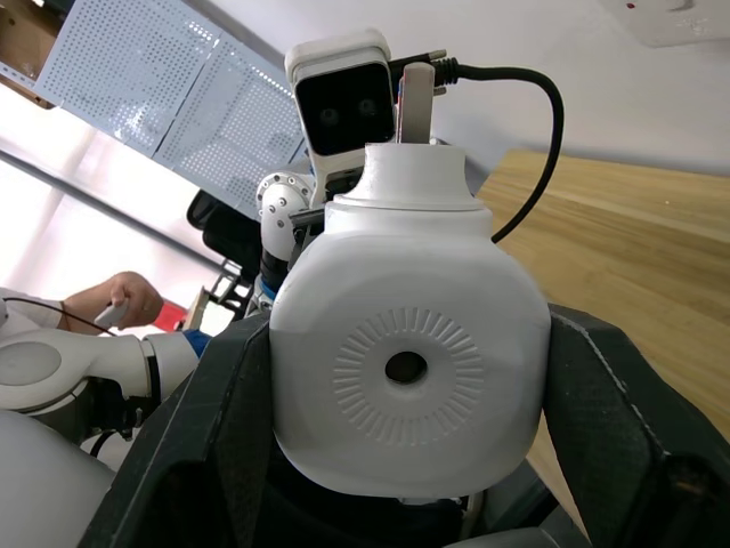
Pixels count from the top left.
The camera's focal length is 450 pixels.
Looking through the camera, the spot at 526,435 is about 3.6 in away.
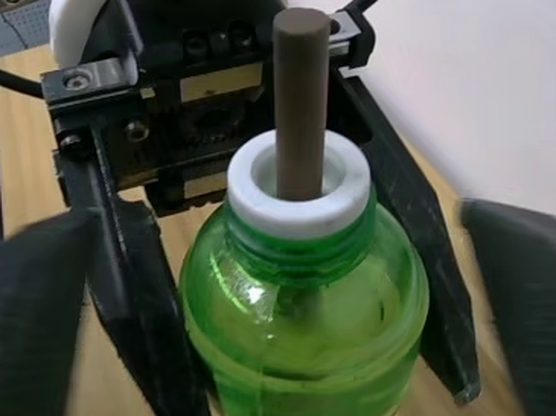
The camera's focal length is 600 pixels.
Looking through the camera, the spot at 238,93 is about 5.4 in away.
